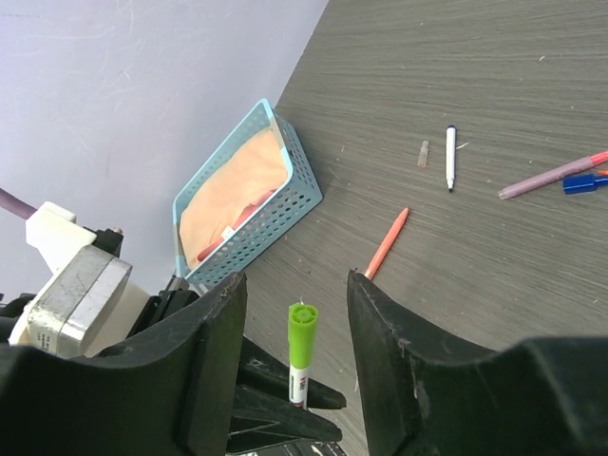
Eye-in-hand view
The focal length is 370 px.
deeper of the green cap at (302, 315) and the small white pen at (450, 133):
small white pen
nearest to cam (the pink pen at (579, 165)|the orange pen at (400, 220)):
pink pen
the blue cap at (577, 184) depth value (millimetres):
333
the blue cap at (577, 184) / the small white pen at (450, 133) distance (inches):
6
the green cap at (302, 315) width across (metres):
0.01
